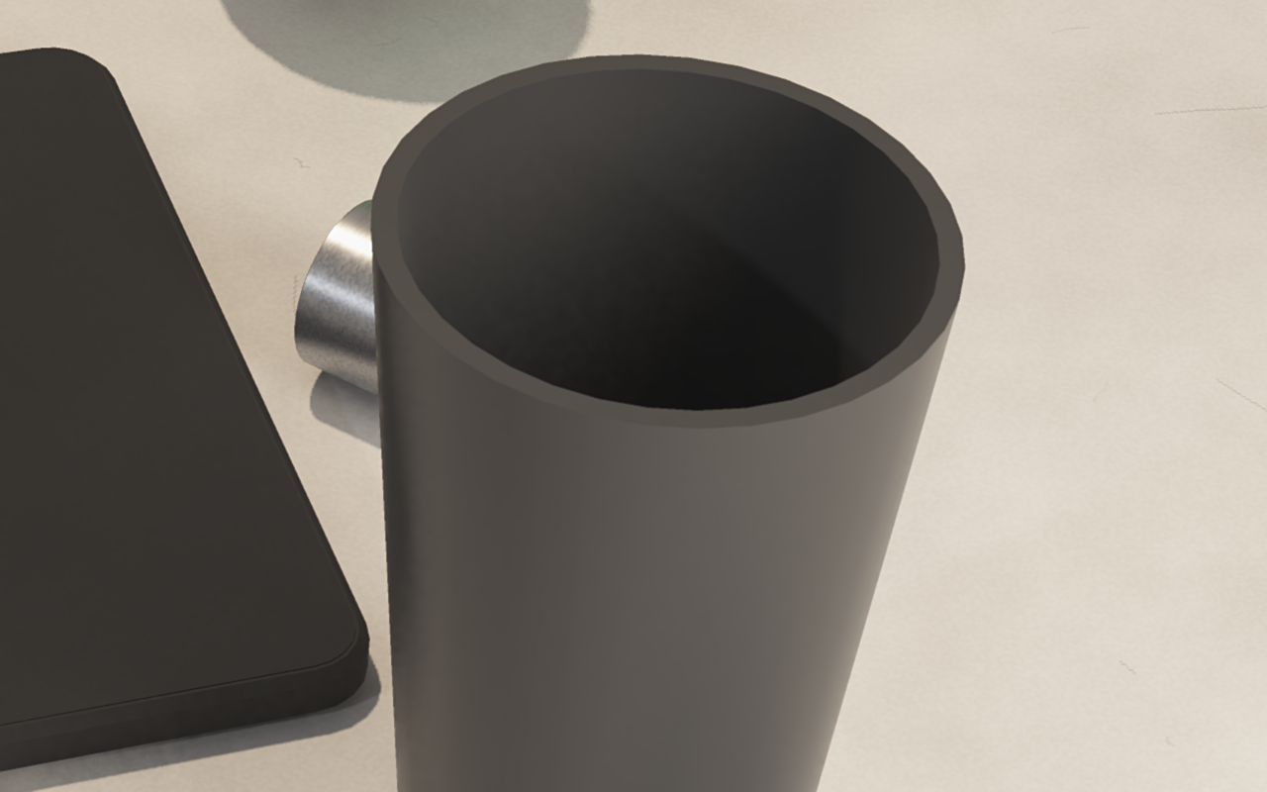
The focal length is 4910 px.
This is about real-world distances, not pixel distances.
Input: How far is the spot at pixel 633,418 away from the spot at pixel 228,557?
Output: 0.146 m
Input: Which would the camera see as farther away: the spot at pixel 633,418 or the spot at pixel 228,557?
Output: the spot at pixel 228,557
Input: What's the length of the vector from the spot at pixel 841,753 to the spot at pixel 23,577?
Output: 0.114 m
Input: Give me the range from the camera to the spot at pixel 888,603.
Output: 0.690 m
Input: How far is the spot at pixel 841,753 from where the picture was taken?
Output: 0.666 m
